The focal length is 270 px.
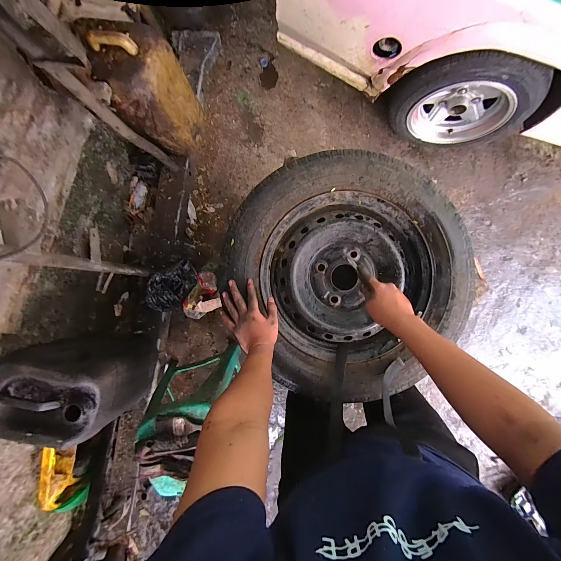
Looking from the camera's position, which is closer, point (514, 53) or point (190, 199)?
point (514, 53)

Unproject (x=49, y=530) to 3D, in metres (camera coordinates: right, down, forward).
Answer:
(-0.855, 0.927, 1.000)

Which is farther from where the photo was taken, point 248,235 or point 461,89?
point 461,89

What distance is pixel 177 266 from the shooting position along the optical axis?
1.021 m

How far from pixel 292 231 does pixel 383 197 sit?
0.714 feet

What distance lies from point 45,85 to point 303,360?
3.231 feet

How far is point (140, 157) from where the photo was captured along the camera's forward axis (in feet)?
3.561

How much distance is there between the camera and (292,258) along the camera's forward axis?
23.80 inches

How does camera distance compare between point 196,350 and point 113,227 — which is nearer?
point 113,227

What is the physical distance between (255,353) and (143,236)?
2.896 ft

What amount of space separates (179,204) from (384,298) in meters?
0.926

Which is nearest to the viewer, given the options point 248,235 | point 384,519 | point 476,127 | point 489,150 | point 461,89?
point 384,519

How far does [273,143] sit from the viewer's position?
1230mm

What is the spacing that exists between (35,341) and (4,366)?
0.332 ft

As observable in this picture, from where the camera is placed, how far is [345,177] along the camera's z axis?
58.7 centimetres

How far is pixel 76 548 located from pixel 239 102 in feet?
5.745

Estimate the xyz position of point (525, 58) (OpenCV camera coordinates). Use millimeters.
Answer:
(703, -637, 774)

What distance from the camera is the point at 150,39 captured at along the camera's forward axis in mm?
723

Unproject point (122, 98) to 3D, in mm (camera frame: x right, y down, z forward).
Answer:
(-452, -519, 771)

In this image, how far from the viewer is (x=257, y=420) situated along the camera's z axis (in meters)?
0.352

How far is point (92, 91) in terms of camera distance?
0.703m

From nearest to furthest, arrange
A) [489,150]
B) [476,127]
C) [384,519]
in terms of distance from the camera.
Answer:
[384,519], [476,127], [489,150]

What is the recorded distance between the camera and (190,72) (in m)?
1.130
